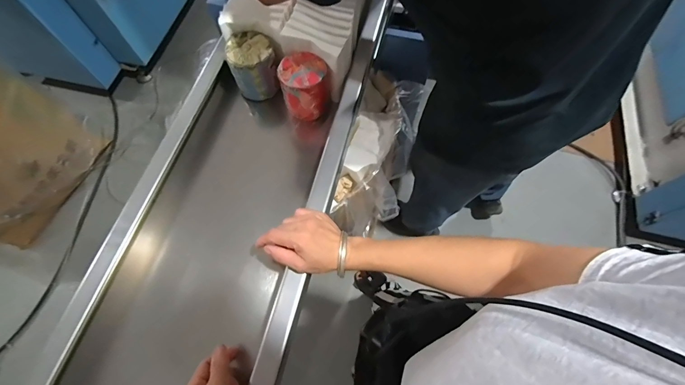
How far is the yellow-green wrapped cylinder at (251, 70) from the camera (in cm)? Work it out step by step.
Edge pixels: (251, 30), (251, 100)
True size ~ 13.3 cm
Apparent size = 100 - 30 = 70 px
Focal length ~ 320 px
Depth = focal length * true size / apparent size = 320 * 13.3 / 70 = 60.8 cm
